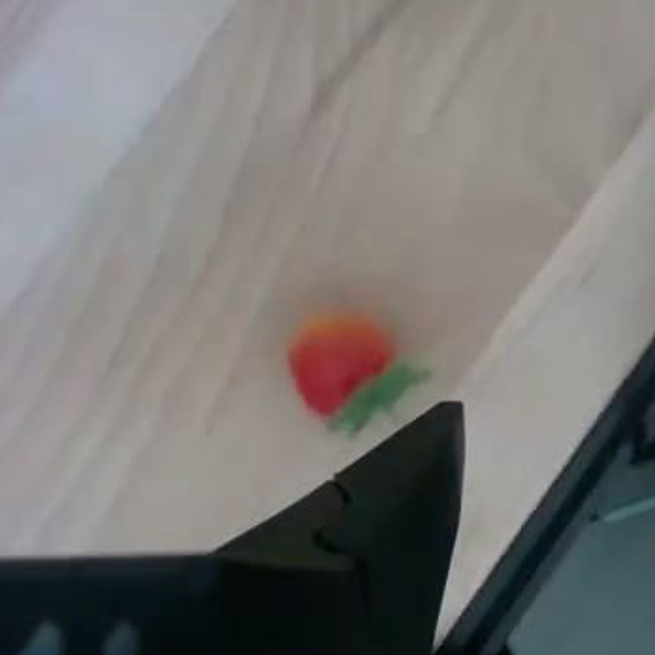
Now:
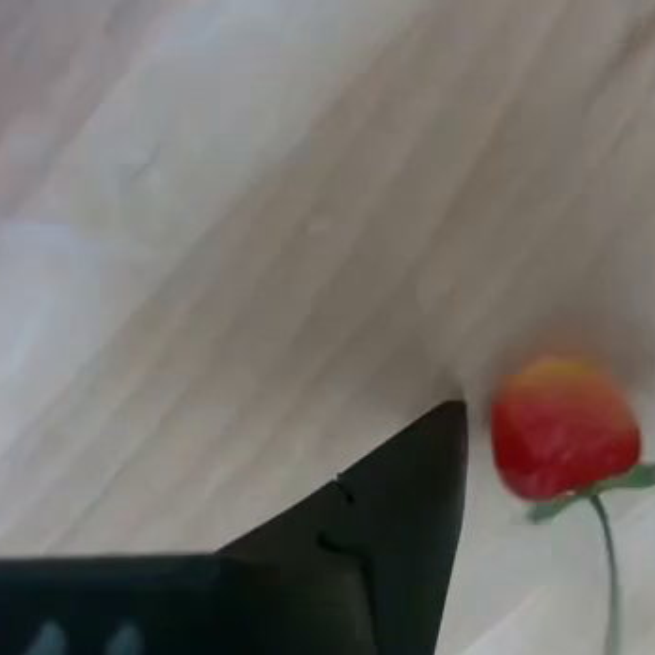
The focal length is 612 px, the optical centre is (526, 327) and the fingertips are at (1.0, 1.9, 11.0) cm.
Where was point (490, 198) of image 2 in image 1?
[244, 217]
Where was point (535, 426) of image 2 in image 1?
[321, 363]
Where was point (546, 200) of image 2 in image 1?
[285, 213]
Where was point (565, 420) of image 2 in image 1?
[342, 355]
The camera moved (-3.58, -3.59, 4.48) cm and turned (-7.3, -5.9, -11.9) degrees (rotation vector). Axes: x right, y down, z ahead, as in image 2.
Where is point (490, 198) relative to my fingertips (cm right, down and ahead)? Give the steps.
In image 1: (244, 217)
Lens distortion: small
Corrected for the turn = (244, 217) rotated by (7.3, 5.9, 11.9) degrees = (344, 91)
Shift in x = 344 - 490 = -146 px
Pixels from centre = 344 - 526 = -182 px
Depth = (focal length * move right - pixels from centre * move ahead) / shift = (612 * (-3.58) - (-182) * 4.48) / (-146) = (-2190.96 - (-815.36)) / (-146) = -1375.6 / (-146) = 9.4 cm
Right of the camera = (x - centre x) * depth / focal length = (490 - 526) * 9.4 / 612 = -0.6 cm
Down from the camera = (y - centre y) * depth / focal length = (198 - 327) * 9.4 / 612 = -2.0 cm
From the fingertips = (right, down, depth) - fingertips = (-0.6, -2.0, 9.4) - (1.0, 1.9, 11.0) = (-1.6, -3.9, -1.6) cm
Between the fingers? no
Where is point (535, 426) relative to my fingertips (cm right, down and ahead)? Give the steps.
In image 1: (321, 363)
Lens distortion: small
Corrected for the turn = (321, 363) rotated by (7.3, 5.9, 11.9) degrees = (393, 250)
Shift in y = 250 - 426 = -176 px
Pixels from centre = 250 - 327 = -77 px
Depth = (focal length * move down - pixels from centre * move ahead) / shift = (612 * (-3.59) - (-77) * 4.48) / (-176) = (-2197.08 - (-344.96)) / (-176) = -1852.12 / (-176) = 10.5 cm
Right of the camera = (x - centre x) * depth / focal length = (535 - 526) * 10.5 / 612 = 0.2 cm
Down from the camera = (y - centre y) * depth / focal length = (426 - 327) * 10.5 / 612 = 1.7 cm
From the fingertips = (right, down, depth) - fingertips = (0.2, 1.7, 10.5) - (1.0, 1.9, 11.0) = (-0.8, -0.2, -0.5) cm
Between the fingers? yes
